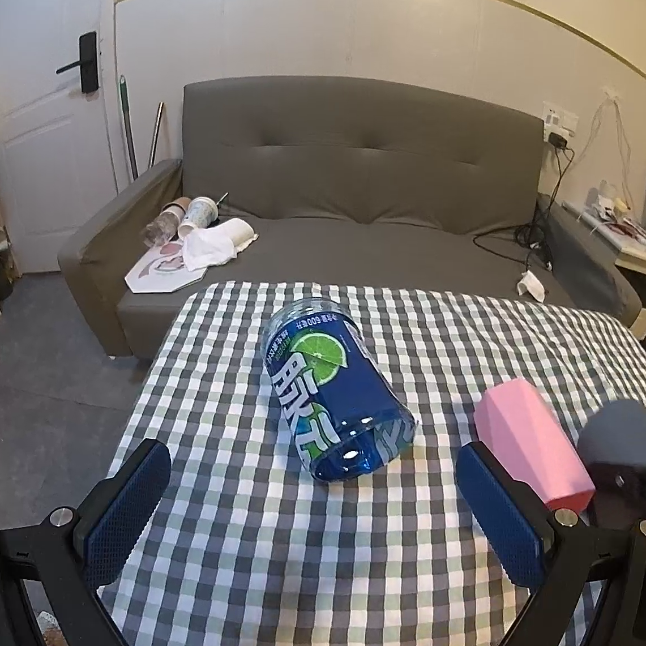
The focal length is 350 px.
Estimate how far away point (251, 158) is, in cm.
93.4
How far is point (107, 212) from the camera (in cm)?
72.6
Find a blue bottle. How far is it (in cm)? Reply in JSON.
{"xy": [349, 425], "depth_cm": 16.8}
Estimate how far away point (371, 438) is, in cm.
18.0
